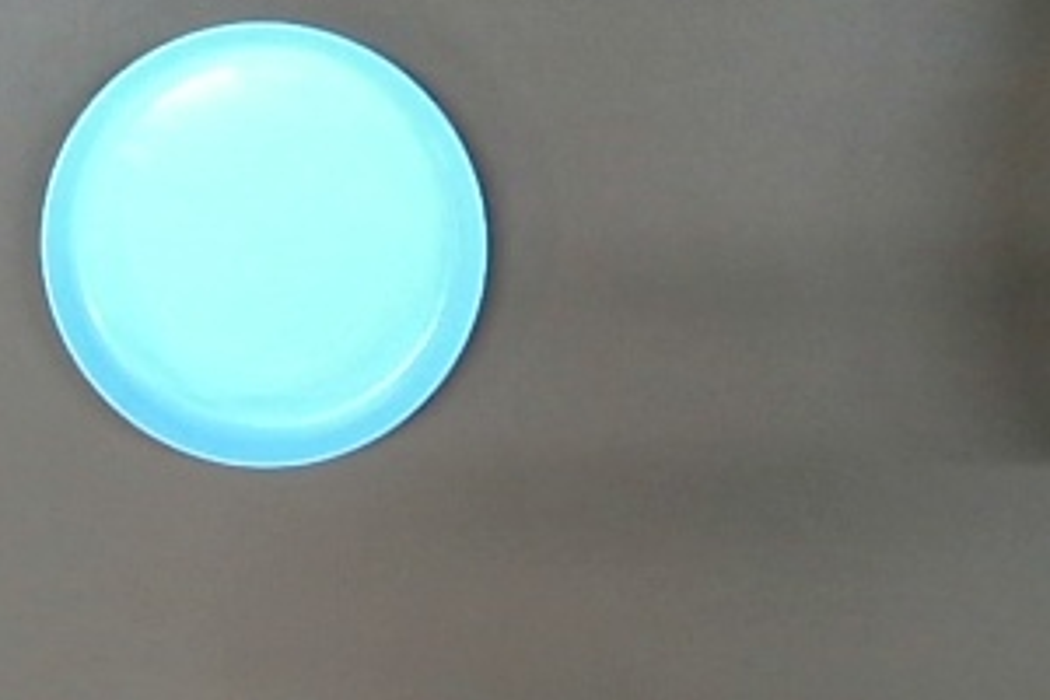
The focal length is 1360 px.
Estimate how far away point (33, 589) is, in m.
0.61
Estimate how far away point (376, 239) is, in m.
0.58
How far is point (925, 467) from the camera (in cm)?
60.2
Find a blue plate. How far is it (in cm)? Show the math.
Position in the image: (267, 229)
Endpoints: (264, 22), (264, 467)
Size in pixels = 467 - 22 = 445 px
True size ≈ 18.6 cm
Depth = focal length * true size / size in pixels = 1360 * 18.6 / 445 = 56.8 cm
